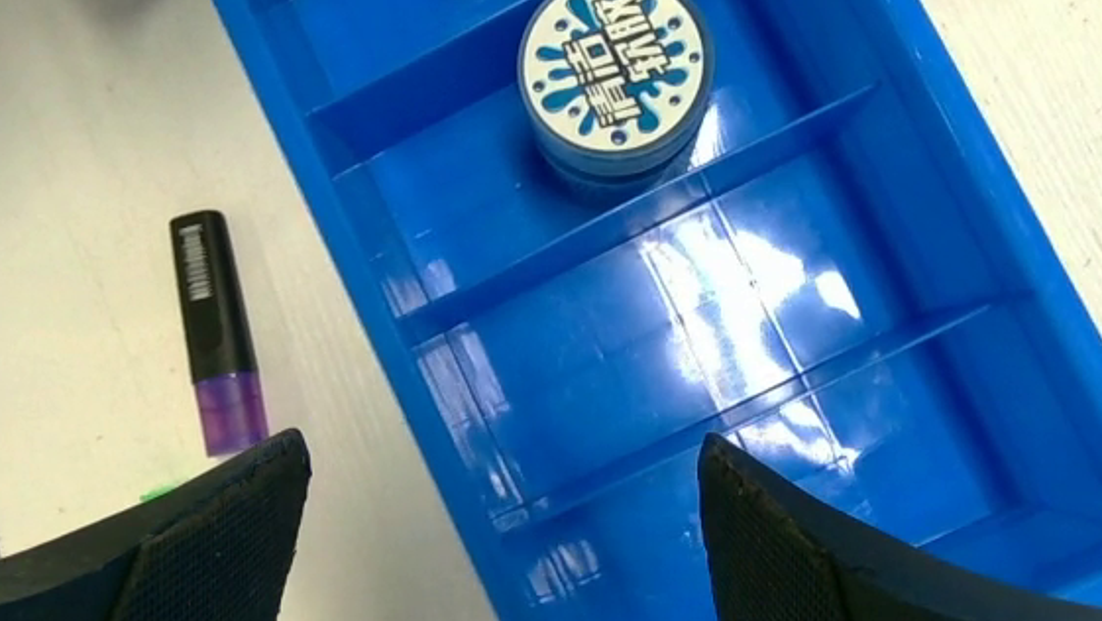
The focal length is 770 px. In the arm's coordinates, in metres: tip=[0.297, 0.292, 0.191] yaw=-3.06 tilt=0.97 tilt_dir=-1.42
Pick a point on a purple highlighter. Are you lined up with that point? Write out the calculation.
Purple highlighter: at (211, 303)
Spot straight below the gripper: (558, 437)
Error right in the image ≈ -0.147 m
Error up in the image ≈ 0.055 m
Image right, in the arm's axes = (cos(yaw), sin(yaw)) = (cos(-3.06), sin(-3.06)) = (-0.997, -0.082)
Image up, in the arm's axes = (-sin(yaw), cos(yaw)) = (0.082, -0.997)
Move = error right × image right + error up × image up = -0.147 × (-0.997, -0.082) + 0.055 × (0.082, -0.997) = (0.151, -0.043) m
New position = tip + move = (0.297, 0.292) + (0.151, -0.043) = (0.448, 0.249) m
Distance to move = √(0.151² + (-0.043)²) = 0.157 m
Lined up (within 0.02 m)? 0.157 ≥ 0.02, so no
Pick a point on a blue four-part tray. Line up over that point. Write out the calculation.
Blue four-part tray: at (843, 295)
Spot straight below the gripper: (558, 437)
Error right in the image ≈ 0.114 m
Error up in the image ≈ 0.058 m
Image right, in the arm's axes = (cos(yaw), sin(yaw)) = (cos(-3.06), sin(-3.06)) = (-0.997, -0.082)
Image up, in the arm's axes = (-sin(yaw), cos(yaw)) = (0.082, -0.997)
Move = error right × image right + error up × image up = 0.114 × (-0.997, -0.082) + 0.058 × (0.082, -0.997) = (-0.109, -0.067) m
New position = tip + move = (0.297, 0.292) + (-0.109, -0.067) = (0.188, 0.225) m
Distance to move = √((-0.109)² + (-0.067)²) = 0.128 m
Lined up before moving (within 0.02 m)? 0.128 ≥ 0.02, so no
